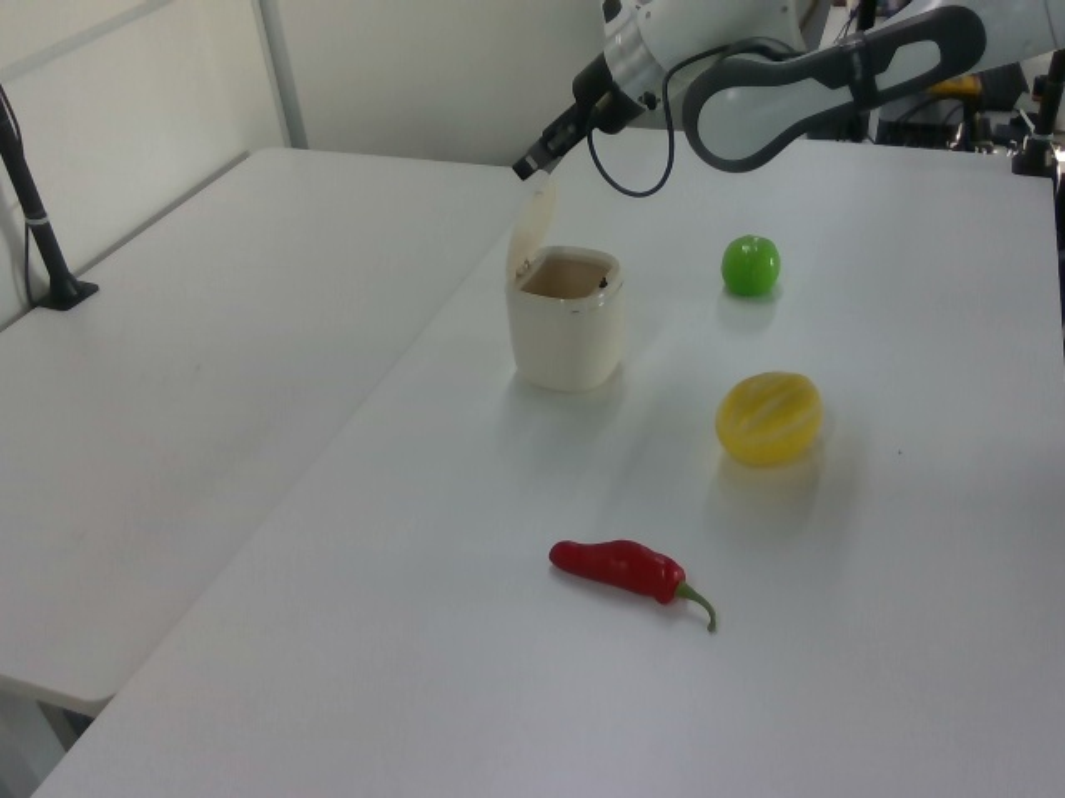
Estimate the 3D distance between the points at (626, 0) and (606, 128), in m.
0.13
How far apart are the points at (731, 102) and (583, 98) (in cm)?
20.3
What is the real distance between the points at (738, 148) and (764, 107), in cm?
4.3
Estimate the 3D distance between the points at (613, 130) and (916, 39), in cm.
32.8
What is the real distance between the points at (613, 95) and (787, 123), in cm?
21.7
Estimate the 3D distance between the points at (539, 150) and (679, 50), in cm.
18.7
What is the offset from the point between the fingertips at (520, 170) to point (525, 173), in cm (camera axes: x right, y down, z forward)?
0.6, 0.8, -1.7
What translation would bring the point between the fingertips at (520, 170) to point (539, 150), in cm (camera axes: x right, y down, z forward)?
2.2, -0.3, -8.2
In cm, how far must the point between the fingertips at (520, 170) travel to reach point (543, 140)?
10.5
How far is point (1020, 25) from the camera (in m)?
0.83
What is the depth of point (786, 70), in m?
0.88
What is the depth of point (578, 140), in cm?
109.6
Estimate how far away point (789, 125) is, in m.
0.90
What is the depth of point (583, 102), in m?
1.05
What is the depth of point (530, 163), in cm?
114.3
